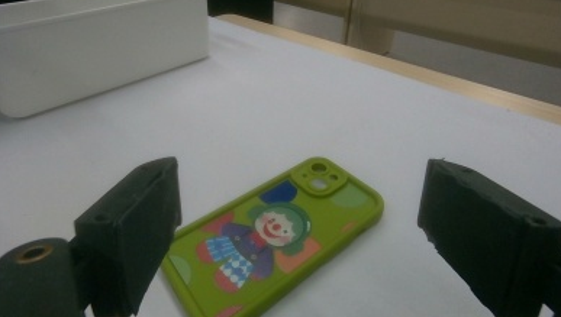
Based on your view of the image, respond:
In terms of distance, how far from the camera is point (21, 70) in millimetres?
307

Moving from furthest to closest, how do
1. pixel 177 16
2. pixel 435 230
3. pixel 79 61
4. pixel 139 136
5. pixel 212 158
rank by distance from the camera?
pixel 177 16, pixel 79 61, pixel 139 136, pixel 212 158, pixel 435 230

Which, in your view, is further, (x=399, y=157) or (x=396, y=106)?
(x=396, y=106)

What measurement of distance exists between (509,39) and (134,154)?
163.3 centimetres

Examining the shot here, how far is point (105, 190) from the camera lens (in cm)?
25.5

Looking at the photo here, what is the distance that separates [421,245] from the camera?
0.22 metres

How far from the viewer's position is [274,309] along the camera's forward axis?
18.5 centimetres

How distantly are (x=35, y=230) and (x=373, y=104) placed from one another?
13.28 inches

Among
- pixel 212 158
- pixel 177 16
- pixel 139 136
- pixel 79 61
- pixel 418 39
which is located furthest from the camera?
pixel 418 39

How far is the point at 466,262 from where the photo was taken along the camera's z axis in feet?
0.25

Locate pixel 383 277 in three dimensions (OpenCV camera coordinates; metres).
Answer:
(0.065, 0.075, 0.201)

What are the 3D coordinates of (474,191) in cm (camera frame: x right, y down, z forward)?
(4.3, 0.7, 7.1)

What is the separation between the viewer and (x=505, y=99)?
1.368 feet

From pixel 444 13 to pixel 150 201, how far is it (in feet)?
5.77

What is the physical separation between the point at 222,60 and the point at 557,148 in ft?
1.32

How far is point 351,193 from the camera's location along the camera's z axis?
0.24m

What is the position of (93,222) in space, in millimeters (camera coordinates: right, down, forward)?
(-38, 13, 63)

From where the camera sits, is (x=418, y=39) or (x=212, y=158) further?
(x=418, y=39)

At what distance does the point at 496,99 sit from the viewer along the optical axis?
417mm

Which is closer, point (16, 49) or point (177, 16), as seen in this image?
point (16, 49)

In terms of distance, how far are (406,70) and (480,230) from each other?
465 mm

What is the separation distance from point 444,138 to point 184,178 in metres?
0.25

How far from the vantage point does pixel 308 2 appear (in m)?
1.93
